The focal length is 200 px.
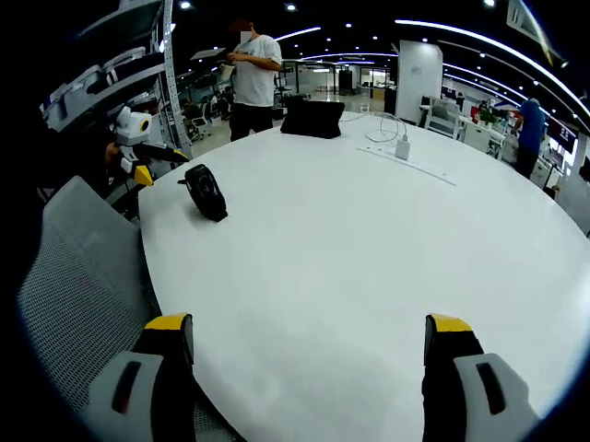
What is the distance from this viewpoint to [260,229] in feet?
0.967

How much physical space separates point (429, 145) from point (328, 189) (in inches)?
21.27

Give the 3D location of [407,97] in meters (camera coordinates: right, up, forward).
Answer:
(2.811, 3.501, 3.876)

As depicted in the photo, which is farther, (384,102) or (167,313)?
(384,102)

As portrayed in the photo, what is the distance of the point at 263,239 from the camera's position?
0.278 meters

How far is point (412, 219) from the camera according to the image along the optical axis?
28.8cm

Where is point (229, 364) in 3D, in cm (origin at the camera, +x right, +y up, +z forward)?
(-7.4, -13.8, 15.0)

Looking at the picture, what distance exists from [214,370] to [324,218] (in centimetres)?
25.7

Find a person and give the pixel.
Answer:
(253,70)

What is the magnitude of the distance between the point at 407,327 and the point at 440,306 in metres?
0.053

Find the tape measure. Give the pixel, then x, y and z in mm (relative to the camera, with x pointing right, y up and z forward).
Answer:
(206, 191), at (-160, 57, 293)

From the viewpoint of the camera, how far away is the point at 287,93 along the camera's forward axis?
4446mm

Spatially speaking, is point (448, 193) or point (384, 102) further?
point (384, 102)

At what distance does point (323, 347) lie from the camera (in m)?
0.163

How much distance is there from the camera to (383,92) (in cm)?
444.8

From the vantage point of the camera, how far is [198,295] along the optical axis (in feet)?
0.694

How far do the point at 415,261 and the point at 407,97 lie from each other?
5.741m

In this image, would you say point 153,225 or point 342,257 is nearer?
point 342,257

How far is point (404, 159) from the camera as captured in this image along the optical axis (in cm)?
45.9
